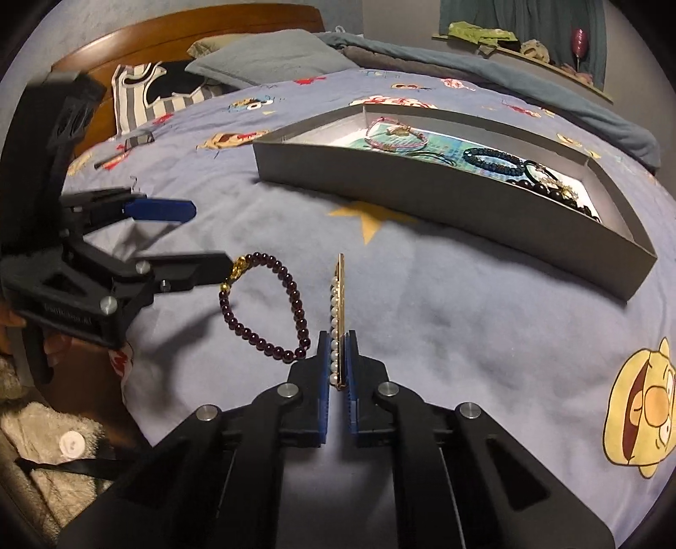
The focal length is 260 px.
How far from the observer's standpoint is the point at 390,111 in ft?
0.888

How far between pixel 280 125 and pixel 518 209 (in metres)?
0.340

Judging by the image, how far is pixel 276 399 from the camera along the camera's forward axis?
7.5 cm

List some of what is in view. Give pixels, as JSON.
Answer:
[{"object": "wooden headboard", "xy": [190, 25]}]

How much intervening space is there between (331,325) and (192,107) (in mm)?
806

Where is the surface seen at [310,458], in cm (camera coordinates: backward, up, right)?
(-9.0, -7.6, -1.0)

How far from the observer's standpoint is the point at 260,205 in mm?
180

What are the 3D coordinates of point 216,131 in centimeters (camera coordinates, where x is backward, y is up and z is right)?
(-35.8, 24.8, -20.0)

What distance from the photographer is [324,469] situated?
0.281ft

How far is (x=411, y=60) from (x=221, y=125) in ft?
3.305

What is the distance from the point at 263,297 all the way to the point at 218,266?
33 millimetres

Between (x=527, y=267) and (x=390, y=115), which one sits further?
(x=390, y=115)

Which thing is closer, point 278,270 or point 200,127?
point 278,270

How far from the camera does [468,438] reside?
0.177 feet

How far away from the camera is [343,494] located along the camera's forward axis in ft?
0.255

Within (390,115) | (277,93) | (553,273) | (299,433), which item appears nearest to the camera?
(299,433)

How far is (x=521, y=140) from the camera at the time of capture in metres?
0.199

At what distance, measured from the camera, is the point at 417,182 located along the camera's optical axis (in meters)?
0.129
